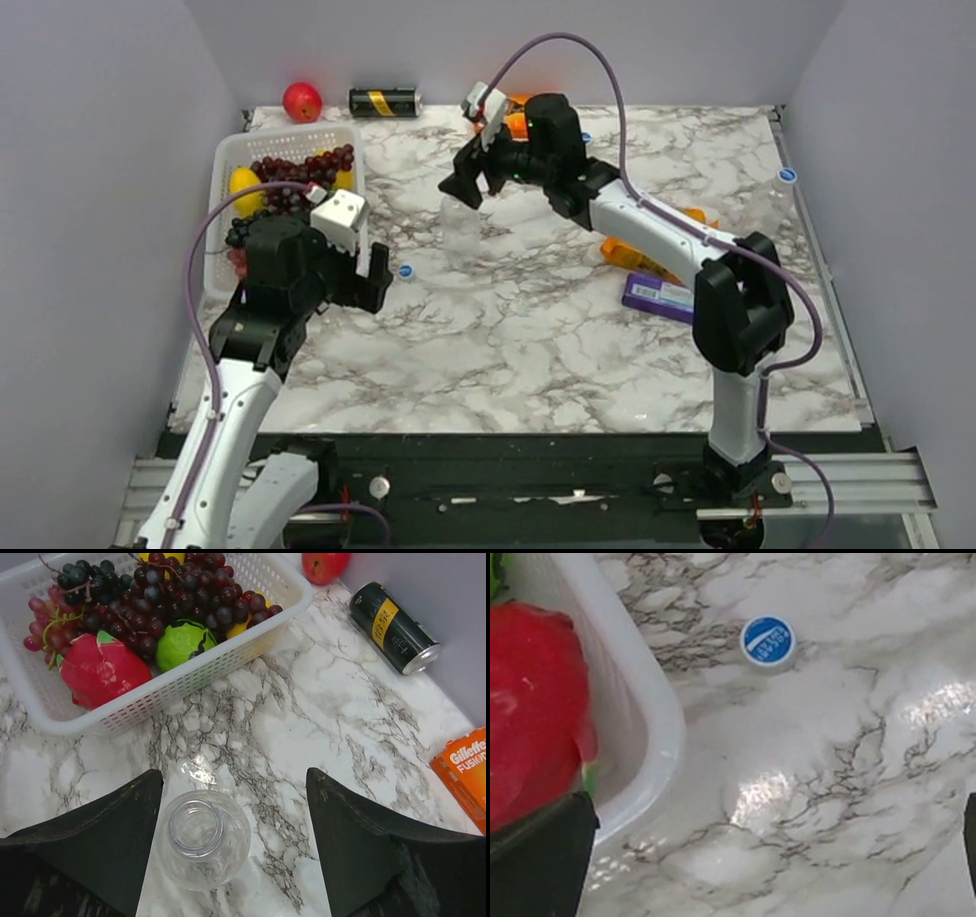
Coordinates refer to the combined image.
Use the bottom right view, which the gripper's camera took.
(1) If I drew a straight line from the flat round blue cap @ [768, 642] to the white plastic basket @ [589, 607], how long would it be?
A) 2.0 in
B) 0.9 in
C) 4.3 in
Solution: C)
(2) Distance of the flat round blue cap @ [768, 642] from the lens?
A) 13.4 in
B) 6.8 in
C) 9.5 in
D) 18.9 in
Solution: A)
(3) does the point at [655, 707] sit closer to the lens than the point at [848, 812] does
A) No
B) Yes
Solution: B)
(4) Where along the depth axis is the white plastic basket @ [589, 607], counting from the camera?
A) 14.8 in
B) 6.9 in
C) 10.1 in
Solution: C)
